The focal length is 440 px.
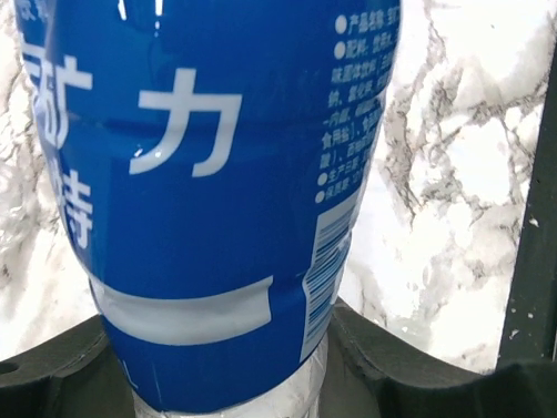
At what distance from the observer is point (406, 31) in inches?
12.16

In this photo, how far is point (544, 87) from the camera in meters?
0.296

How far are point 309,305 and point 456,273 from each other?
0.656ft

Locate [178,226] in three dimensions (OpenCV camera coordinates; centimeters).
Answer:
(-1.4, 0.3, 6.1)

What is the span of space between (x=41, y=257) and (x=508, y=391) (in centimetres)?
27.3

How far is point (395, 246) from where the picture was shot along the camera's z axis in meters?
0.260

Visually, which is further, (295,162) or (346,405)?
(346,405)

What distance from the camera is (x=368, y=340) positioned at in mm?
90

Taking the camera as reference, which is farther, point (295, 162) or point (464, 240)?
point (464, 240)

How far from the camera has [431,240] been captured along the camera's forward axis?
0.261 meters

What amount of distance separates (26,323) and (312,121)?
9.79 inches

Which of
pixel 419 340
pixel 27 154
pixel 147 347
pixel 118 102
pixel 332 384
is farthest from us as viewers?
pixel 27 154

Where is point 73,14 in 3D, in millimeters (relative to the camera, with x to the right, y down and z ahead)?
(-25, -24, 52)

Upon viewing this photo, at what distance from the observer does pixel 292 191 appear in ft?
0.214

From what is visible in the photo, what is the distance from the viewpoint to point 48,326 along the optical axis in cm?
24.1

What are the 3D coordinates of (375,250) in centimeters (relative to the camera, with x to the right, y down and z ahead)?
(5.7, 2.4, 25.9)

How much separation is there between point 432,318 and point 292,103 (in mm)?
219

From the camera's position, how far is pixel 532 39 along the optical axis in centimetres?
30.8

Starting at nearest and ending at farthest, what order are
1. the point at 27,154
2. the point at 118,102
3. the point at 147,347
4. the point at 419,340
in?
the point at 118,102, the point at 147,347, the point at 419,340, the point at 27,154

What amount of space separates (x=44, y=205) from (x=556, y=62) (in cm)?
34.9

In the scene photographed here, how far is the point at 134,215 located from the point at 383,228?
219mm

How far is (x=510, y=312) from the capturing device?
0.824 ft

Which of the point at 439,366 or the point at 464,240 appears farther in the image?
the point at 464,240
